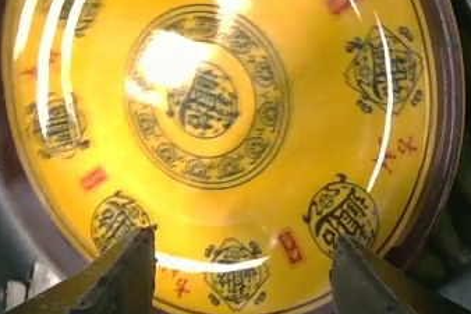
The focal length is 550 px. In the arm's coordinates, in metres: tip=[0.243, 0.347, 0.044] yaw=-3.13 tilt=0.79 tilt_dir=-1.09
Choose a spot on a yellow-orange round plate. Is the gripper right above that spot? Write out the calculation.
Yellow-orange round plate: at (219, 48)
Spot straight below the gripper: (262, 231)
Error right in the picture: about -0.014 m
Error up in the picture: about 0.053 m
Picture right, in the arm's axes = (cos(yaw), sin(yaw)) = (cos(-3.13), sin(-3.13)) = (-1.000, -0.012)
Picture up, in the arm's axes = (-sin(yaw), cos(yaw)) = (0.012, -1.000)
Move = error right * picture right + error up * picture up = -0.014 * (-1.000, -0.012) + 0.053 * (0.012, -1.000) = (0.015, -0.053) m
Target = tip + move = (0.243, 0.347) + (0.015, -0.053) = (0.258, 0.294) m
Distance to move = sqrt(0.015^2 + (-0.053)^2) = 0.055 m
Lined up (within 0.02 m)? 0.055 >= 0.02, so no
